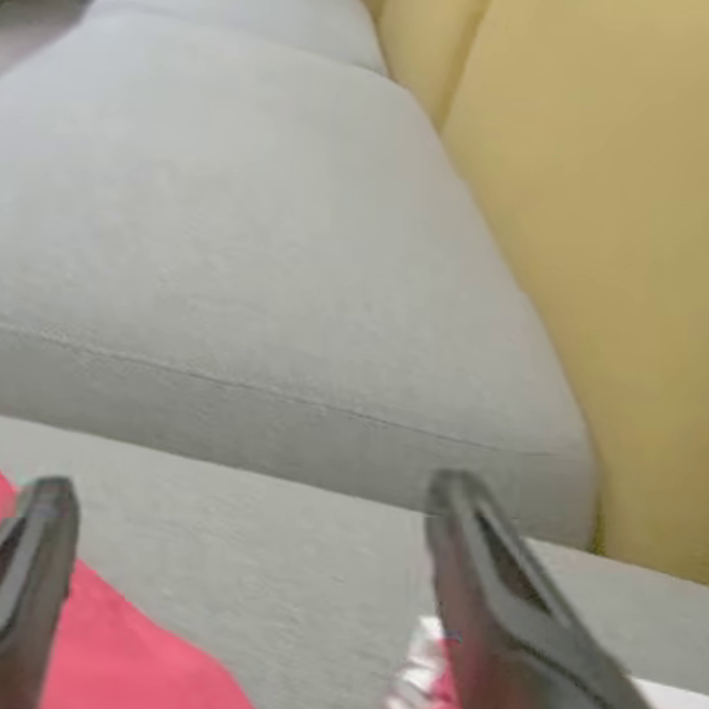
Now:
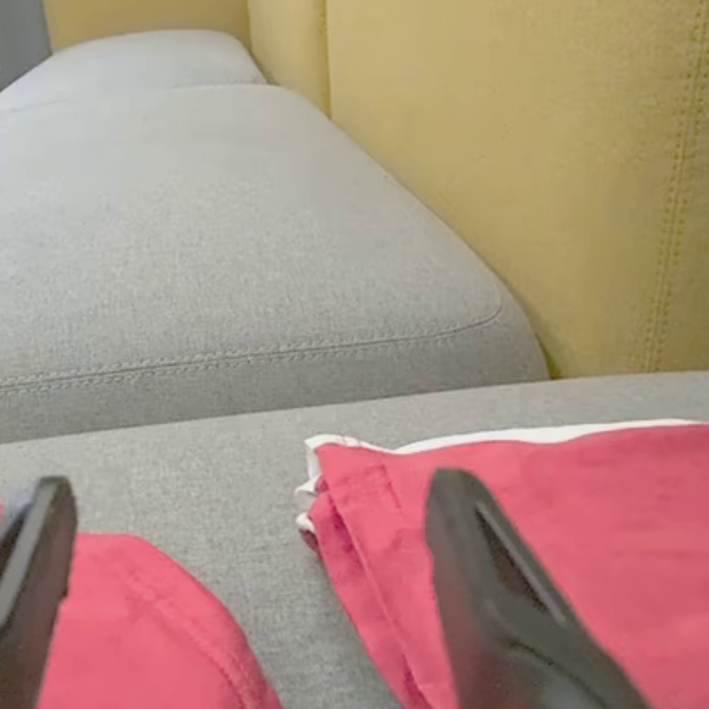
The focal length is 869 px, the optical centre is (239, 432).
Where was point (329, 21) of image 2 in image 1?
[476, 43]
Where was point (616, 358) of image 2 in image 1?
[670, 543]
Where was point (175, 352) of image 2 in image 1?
[250, 376]
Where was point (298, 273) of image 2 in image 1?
[394, 334]
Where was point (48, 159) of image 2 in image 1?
[164, 89]
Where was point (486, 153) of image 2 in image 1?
[608, 272]
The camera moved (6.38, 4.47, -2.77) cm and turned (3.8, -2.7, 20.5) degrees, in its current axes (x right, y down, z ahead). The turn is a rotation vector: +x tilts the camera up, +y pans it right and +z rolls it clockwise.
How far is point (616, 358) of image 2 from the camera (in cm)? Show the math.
In image 1: (670, 543)
Lens distortion: small
With the camera's turn undone = (670, 543) rotated by (-3.8, 2.7, -20.5) degrees = (746, 433)
Disparity in x = 746 − 616 = 130 px
Pixels from centre = 746 − 239 = 507 px
Depth = (focal length × move right − pixels from centre × move ahead) / disparity = (869 × 6.38 − 507 × (-2.77)) / 130 = (5544.22 − (-1404.39)) / 130 = 6948.61 / 130 = 53.5 cm
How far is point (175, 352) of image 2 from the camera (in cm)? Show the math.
In image 1: (250, 376)
Lens distortion: small
With the camera's turn undone = (250, 376) rotated by (-3.8, 2.7, -20.5) degrees = (280, 425)
Disparity in x = 280 − 175 = 105 px
Pixels from centre = 280 − 239 = 41 px
Depth = (focal length × move right − pixels from centre × move ahead) / disparity = (869 × 6.38 − 41 × (-2.77)) / 105 = (5544.22 − (-113.57)) / 105 = 5657.79 / 105 = 53.9 cm
